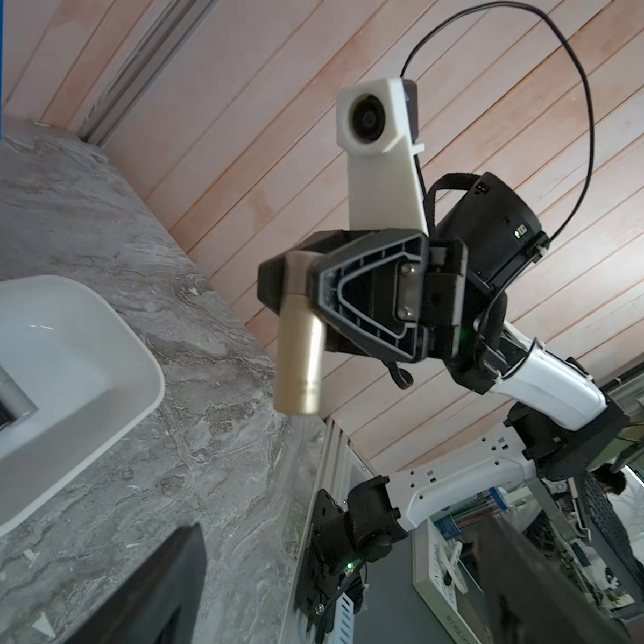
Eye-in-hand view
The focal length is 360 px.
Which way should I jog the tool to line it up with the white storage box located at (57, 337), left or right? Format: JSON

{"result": "left"}

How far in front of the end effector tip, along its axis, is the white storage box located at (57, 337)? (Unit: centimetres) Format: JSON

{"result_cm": 27.9}

